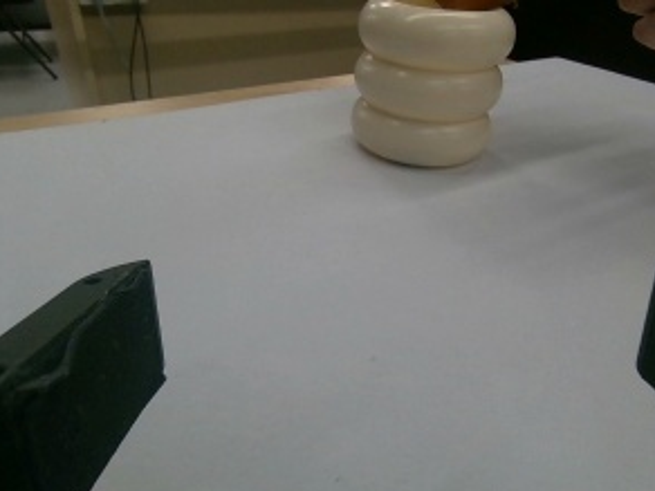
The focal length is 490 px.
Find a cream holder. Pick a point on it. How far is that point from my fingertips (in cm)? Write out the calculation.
Where the fingertips would meet: at (391, 278), depth ≈ 11.2 cm
Cream holder: at (429, 79), depth ≈ 30.8 cm
Forward = object depth − fingertip depth = 30.8 − 11.2 = 19.6 cm
Right of the fingertips ≈ 4.2 cm
Down from the fingertips ≈ -12.2 cm
Distance = √(forward² + right² + down²) = √(19.6² + 4.2² + (-12.2)²) = 23.5 cm
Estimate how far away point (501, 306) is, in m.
0.225
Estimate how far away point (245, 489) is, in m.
0.146
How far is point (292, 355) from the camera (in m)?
0.191
